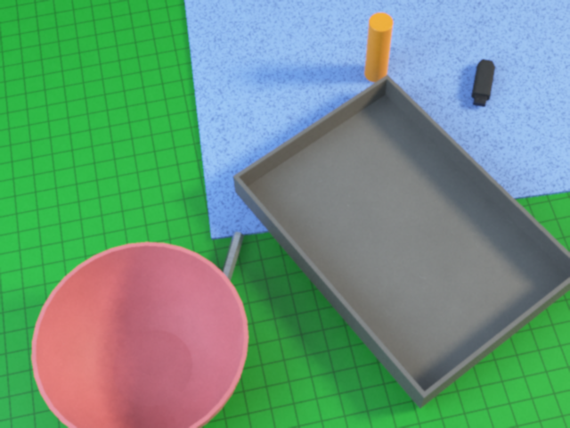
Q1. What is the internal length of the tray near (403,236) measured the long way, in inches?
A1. 9

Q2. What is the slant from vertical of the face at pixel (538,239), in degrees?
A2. 1

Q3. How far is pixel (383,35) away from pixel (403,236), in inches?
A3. 7

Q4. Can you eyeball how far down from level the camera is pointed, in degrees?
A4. 62

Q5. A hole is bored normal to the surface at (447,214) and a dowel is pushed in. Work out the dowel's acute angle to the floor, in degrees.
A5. 90

